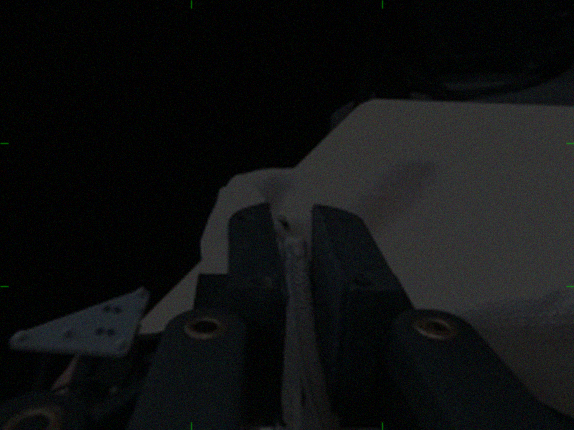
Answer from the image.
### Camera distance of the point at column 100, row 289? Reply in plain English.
Roughly 124.1 cm.

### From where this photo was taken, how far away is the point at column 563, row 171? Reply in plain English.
The camera is 49.9 cm from the point at column 563, row 171.

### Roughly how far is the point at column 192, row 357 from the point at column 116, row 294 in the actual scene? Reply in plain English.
Straight line: 129.1 cm.

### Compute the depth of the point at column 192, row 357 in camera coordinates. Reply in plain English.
I'd say 6.4 cm.

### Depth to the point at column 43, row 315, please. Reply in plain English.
116.4 cm, roughly.

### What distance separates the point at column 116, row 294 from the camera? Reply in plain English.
127.1 cm or so.

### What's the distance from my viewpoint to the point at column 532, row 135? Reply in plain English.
I'd estimate 55.2 cm.

